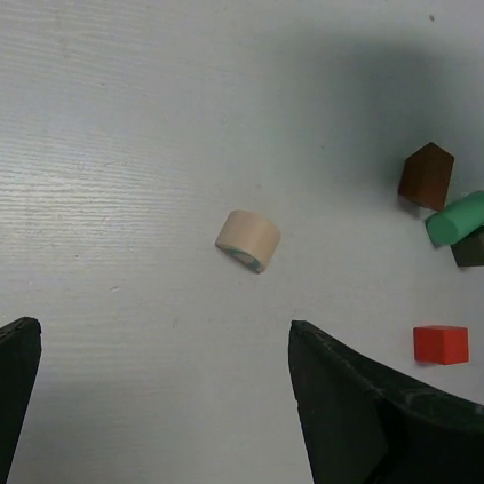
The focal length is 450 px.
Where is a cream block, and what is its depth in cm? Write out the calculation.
Pixel: (248, 240)
Edge pixels: (223, 226), (274, 252)
Apparent size = sqrt((274 - 223)^2 + (252 - 226)^2) = 57 px
Actual size ≈ 4.0 cm
Depth = focal length * actual size / apparent size = 450 * 4.0 / 57 = 31.6 cm
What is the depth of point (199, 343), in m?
0.320
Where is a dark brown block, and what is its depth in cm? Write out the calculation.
Pixel: (426, 175)
Edge pixels: (418, 205), (434, 144)
Apparent size = sqrt((434 - 418)^2 + (205 - 144)^2) = 63 px
Actual size ≈ 5.3 cm
Depth = focal length * actual size / apparent size = 450 * 5.3 / 63 = 37.9 cm
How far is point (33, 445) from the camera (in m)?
0.278
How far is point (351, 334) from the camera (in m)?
0.369
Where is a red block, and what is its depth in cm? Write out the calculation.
Pixel: (441, 343)
Edge pixels: (441, 326), (441, 364)
Apparent size = 364 - 326 = 38 px
Actual size ≈ 3.1 cm
Depth = focal length * actual size / apparent size = 450 * 3.1 / 38 = 36.7 cm
